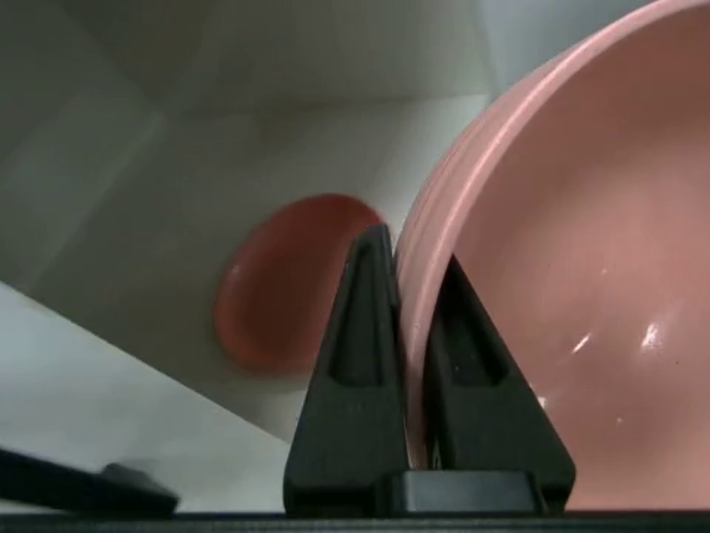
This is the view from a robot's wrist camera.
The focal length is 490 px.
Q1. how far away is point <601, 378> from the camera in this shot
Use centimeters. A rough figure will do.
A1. 16 centimeters

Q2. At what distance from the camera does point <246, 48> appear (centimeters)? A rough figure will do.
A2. 52 centimeters

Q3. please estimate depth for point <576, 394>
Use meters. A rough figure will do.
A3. 0.16 meters

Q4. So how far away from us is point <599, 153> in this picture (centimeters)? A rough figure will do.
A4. 14 centimeters

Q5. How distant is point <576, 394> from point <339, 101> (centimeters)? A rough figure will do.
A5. 44 centimeters

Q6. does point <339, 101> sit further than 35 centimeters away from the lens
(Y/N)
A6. Y

